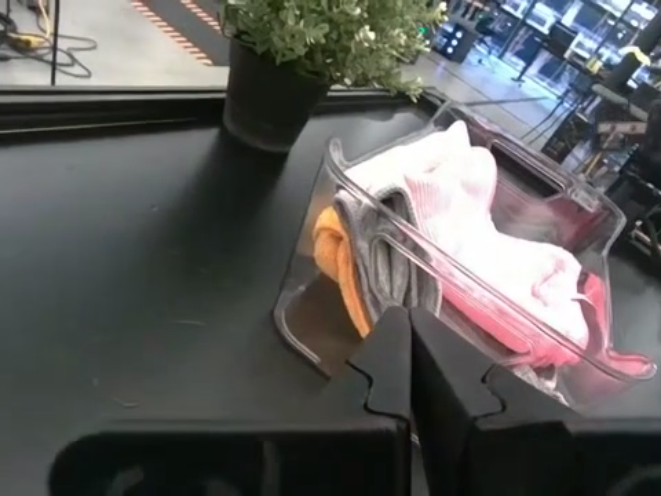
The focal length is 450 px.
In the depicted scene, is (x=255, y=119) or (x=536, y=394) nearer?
(x=536, y=394)

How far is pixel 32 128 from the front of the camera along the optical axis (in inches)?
11.85

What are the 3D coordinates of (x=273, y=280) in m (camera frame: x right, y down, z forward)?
(-0.035, 0.020, 0.281)

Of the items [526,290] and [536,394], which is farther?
[526,290]

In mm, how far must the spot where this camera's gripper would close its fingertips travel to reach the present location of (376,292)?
126

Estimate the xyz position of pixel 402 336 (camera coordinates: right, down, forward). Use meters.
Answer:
(0.014, 0.017, 0.086)

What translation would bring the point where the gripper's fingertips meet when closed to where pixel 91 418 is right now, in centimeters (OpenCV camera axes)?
(-11.3, 4.7, 7.4)

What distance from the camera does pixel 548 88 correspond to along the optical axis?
4.04 meters

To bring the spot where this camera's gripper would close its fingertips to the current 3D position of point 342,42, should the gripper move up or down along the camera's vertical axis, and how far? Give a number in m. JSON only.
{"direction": "up", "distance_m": 0.153}

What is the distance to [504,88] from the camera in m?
4.25

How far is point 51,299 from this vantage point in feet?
0.70

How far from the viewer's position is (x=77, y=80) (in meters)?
2.06

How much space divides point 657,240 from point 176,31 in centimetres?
308.4

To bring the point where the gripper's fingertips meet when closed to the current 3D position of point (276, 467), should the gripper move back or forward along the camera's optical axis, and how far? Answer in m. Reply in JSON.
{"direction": "back", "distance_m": 0.072}

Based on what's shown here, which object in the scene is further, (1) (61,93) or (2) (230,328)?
(1) (61,93)

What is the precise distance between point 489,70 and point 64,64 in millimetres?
3681

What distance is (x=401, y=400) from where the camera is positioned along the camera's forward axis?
6.2cm

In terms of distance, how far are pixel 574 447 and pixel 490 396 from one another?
1.10 inches

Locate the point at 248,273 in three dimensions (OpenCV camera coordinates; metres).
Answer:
(-0.049, 0.016, 0.277)

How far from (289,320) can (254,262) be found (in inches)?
1.91

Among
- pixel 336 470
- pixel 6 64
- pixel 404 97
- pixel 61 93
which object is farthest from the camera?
pixel 6 64

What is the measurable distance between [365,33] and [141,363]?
228 millimetres

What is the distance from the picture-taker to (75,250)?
0.790 ft

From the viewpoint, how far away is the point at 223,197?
32.6 cm

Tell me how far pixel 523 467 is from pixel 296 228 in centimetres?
29.6

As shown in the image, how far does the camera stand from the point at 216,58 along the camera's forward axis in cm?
286.5

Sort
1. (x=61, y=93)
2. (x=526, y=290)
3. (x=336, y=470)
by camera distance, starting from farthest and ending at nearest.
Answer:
(x=61, y=93)
(x=526, y=290)
(x=336, y=470)
